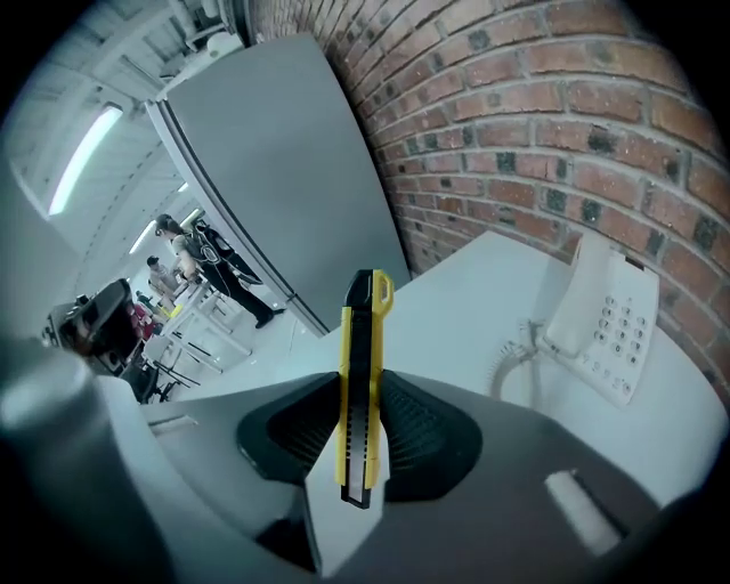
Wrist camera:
When you look at this photo, can you tell me which of the two, the surface at (230, 266) or the utility knife at (359, 388), is positioned farther away from the camera that took it?
[1] the surface at (230, 266)
[2] the utility knife at (359, 388)
Answer:
1
When you look at this photo, can you tell me which of the two, the surface at (285, 273) or the surface at (284, 339), is positioned farther away from the camera that took it?
[1] the surface at (284, 339)
[2] the surface at (285, 273)
Answer:
1
When you look at this photo, can you tell me which of the two, the surface at (375, 378) or the surface at (424, 343), is positioned farther away from the camera that took it?
[1] the surface at (424, 343)
[2] the surface at (375, 378)
Answer:
1
When you look at this photo, can you tell me which of the two, the surface at (227, 318) or the surface at (430, 309), is positioned farther away from the camera that took it?
[1] the surface at (227, 318)
[2] the surface at (430, 309)
Answer:
1
Measure the straight-line distance from the surface at (424, 343) to the utility knife at (359, 388).
[1] 12.6 inches
[2] 7.2 inches
Answer:
2
Using depth, how far is the surface at (227, 318) from the surface at (375, 378)?
[1] 128.7 inches
[2] 38.2 inches
[3] 70.1 inches
Answer:
1
Roughly how far is the surface at (230, 266) from the surface at (285, 273) in the actual scene?
[1] 50.2 inches
[2] 217.5 inches
[3] 452.6 inches
[4] 104.5 inches
Answer:
1
